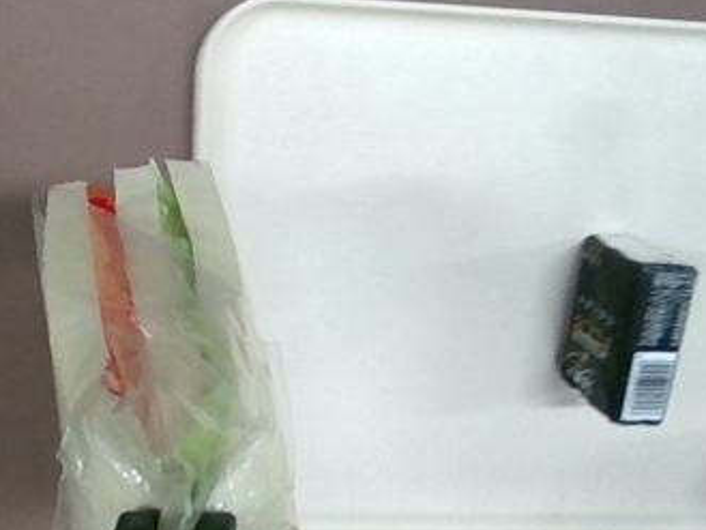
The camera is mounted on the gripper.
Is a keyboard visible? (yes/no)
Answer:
no
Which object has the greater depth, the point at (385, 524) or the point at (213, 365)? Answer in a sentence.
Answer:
The point at (385, 524) sits farther back.
